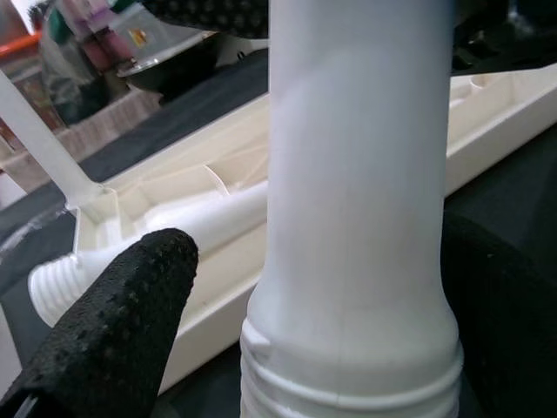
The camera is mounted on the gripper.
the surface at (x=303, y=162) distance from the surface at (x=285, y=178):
0.2 inches
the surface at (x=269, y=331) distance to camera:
2.7 inches
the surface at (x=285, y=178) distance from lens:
2.7 inches
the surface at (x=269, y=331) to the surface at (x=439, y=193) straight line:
1.7 inches
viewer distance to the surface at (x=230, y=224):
10.5 inches
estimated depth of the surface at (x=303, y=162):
2.6 inches
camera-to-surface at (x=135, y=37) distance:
39.2 inches
